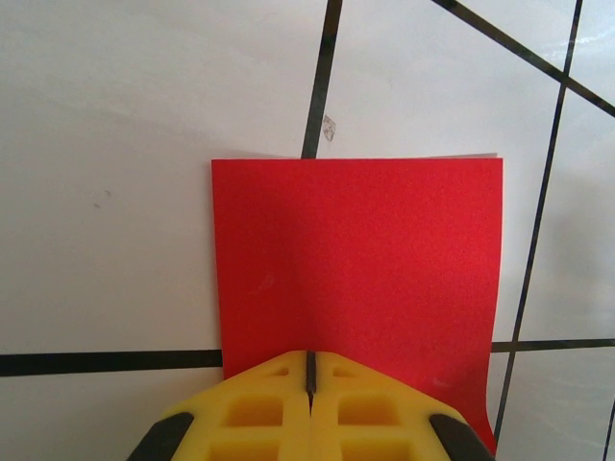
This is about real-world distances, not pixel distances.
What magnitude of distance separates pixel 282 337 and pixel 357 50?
7.2 cm

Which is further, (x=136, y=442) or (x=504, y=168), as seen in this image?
(x=504, y=168)

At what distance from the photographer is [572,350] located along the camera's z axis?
16.4cm

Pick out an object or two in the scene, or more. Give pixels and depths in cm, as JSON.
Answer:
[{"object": "paper", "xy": [356, 250], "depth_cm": 9.8}]

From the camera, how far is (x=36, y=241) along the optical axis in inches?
2.56

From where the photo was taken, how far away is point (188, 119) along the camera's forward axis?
0.07 m

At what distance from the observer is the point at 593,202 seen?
158 mm

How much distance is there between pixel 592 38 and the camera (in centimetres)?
14.3

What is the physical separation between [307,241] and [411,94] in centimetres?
5.0

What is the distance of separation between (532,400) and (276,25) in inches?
6.50

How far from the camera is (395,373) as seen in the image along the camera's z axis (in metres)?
0.11

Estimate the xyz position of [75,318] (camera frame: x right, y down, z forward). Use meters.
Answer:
(-0.042, 0.016, 0.069)

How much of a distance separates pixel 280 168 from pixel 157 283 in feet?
0.12

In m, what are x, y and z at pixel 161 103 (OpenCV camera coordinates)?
(-0.027, -0.025, 0.072)

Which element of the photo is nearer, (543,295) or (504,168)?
(504,168)

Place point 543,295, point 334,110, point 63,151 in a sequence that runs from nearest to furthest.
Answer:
1. point 63,151
2. point 334,110
3. point 543,295

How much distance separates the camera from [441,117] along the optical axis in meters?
0.11

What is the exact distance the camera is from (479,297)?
4.95 inches
